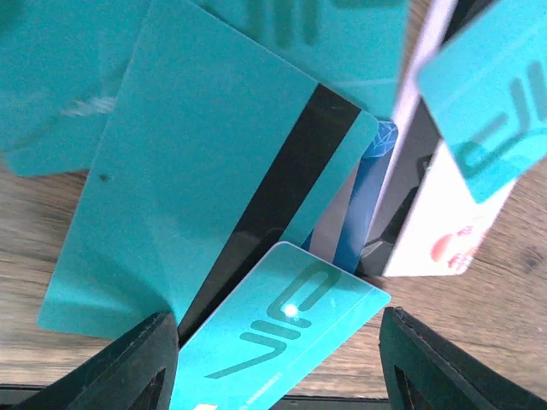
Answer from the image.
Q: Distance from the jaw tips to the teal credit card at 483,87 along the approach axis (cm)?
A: 1.9 cm.
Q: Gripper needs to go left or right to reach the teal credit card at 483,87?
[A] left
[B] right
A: [B] right
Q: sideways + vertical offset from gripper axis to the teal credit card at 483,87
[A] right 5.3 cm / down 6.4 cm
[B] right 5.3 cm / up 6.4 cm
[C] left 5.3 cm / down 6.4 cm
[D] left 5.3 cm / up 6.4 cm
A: [B] right 5.3 cm / up 6.4 cm
